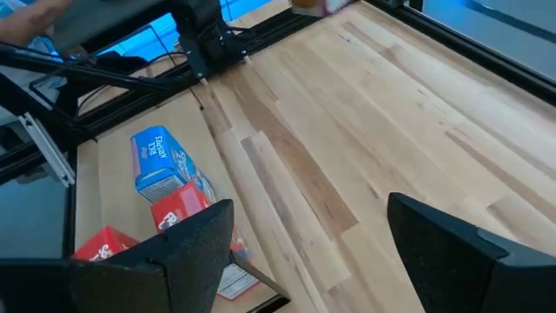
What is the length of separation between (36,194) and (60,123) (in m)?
0.16

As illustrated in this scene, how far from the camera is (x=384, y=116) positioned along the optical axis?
0.45 m

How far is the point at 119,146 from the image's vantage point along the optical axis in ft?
1.66

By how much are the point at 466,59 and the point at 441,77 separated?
0.198 feet

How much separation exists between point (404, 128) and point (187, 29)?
44.3 cm

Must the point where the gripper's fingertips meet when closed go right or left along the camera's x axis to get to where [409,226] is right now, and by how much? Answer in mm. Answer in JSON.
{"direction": "right", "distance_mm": 29}

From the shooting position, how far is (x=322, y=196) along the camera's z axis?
40.0 cm

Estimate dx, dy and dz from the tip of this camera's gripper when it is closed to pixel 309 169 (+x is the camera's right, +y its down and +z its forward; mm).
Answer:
(29, 0, 322)

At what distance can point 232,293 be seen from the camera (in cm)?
28.6

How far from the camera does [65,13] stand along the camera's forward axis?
34.91 inches

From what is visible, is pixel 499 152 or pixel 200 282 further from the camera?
pixel 499 152

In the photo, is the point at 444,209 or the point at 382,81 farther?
the point at 382,81

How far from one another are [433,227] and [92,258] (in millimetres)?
254

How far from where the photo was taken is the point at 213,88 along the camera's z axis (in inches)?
23.87

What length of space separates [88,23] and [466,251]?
106.9 centimetres

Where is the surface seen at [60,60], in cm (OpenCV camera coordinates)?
(-39.9, -17.3, 49.8)

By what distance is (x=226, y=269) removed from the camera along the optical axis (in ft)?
0.80

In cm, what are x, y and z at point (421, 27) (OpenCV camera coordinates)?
(27.0, -25.3, 54.6)

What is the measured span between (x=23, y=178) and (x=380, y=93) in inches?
31.80

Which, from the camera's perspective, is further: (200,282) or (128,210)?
(128,210)

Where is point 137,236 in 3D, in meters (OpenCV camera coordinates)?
(-0.201, 0.110, 0.385)

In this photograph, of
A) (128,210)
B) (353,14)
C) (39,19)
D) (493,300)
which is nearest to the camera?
(493,300)

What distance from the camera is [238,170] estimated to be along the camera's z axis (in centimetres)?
46.2

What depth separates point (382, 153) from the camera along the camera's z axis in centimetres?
41.6

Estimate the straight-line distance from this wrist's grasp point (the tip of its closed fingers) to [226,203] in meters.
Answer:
0.03

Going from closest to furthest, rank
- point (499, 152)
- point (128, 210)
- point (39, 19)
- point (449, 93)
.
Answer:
point (499, 152), point (128, 210), point (449, 93), point (39, 19)

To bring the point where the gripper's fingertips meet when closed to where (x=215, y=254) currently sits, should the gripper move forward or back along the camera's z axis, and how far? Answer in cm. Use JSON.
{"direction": "back", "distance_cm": 2.2}
